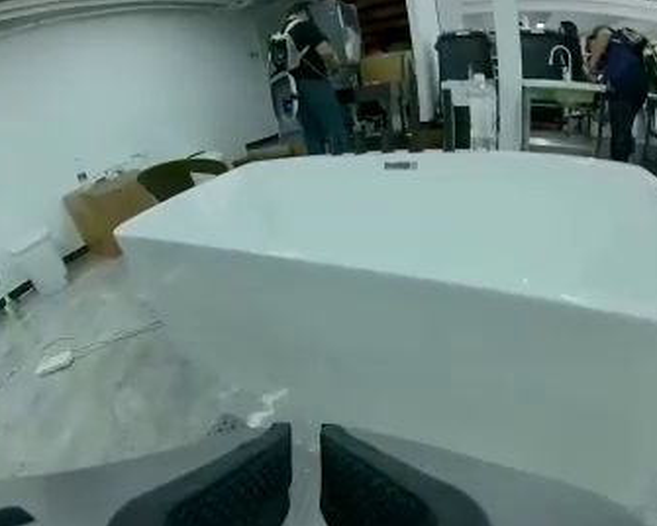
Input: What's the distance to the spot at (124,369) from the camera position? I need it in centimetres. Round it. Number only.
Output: 105
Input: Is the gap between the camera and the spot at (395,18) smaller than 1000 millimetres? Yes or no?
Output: no
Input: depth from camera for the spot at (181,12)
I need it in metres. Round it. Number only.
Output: 2.97
